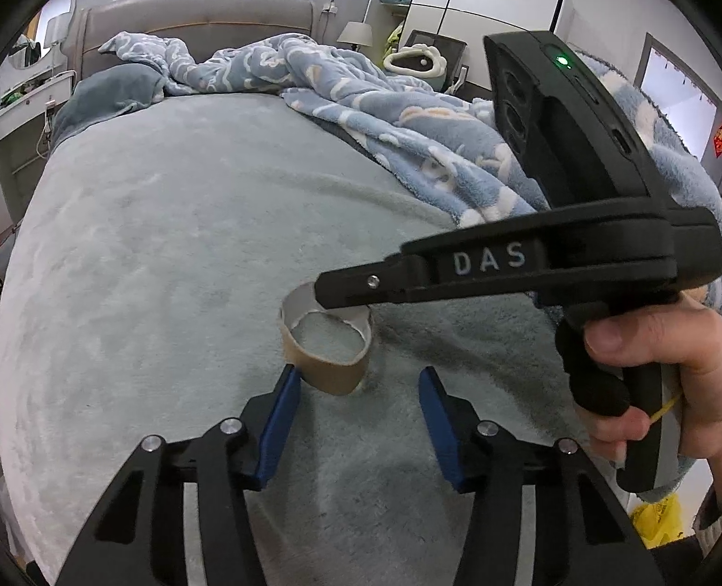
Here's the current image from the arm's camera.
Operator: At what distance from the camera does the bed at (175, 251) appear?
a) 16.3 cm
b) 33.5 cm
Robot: a
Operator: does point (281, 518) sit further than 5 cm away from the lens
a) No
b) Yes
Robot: b
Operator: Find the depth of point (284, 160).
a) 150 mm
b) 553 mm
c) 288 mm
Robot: c
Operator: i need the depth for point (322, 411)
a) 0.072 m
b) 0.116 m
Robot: b
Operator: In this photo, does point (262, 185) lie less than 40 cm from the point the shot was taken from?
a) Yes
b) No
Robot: a
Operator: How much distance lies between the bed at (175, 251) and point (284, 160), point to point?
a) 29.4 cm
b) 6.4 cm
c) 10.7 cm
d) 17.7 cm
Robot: d
